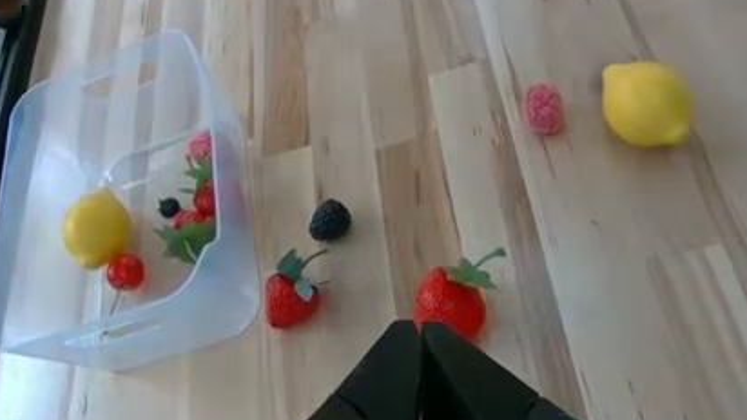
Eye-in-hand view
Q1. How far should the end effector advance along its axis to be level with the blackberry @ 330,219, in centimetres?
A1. The blackberry @ 330,219: 23.8 centimetres.

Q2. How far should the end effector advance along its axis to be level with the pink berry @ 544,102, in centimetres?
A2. The pink berry @ 544,102: 25.4 centimetres.

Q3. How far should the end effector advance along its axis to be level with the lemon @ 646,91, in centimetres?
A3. The lemon @ 646,91: 22.3 centimetres.

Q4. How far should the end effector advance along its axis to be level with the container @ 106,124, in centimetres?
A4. The container @ 106,124: 37.9 centimetres.

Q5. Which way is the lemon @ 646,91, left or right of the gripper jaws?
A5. Pretty sure it's right.

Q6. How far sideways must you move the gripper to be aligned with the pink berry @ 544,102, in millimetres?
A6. Close to 88 millimetres right.

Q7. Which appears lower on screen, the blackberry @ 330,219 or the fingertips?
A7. In the photo, the fingertips appear lower than the blackberry @ 330,219.

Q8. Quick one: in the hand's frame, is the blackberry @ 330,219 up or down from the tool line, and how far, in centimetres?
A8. Move the gripper 4.7 centimetres down.

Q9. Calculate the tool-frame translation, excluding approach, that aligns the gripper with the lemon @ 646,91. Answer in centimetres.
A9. Move 13.3 centimetres right and 2.9 centimetres up.

